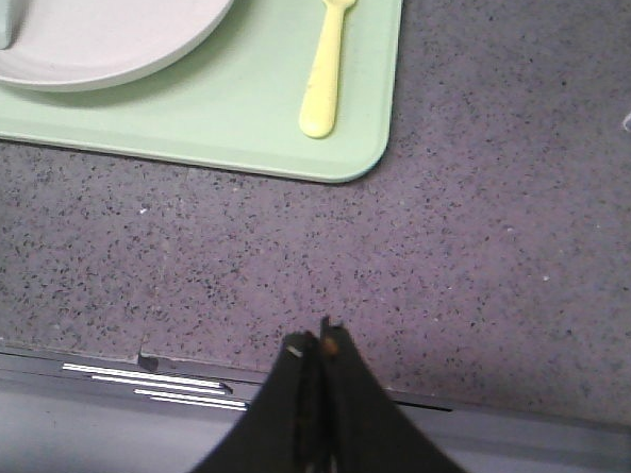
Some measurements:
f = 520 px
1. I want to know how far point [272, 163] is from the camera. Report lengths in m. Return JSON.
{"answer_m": 0.323}
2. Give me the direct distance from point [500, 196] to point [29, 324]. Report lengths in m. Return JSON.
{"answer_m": 0.281}
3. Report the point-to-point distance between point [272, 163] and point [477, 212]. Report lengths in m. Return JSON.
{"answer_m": 0.128}
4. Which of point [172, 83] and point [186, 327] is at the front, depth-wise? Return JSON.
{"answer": "point [186, 327]"}
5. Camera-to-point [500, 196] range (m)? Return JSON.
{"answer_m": 0.322}
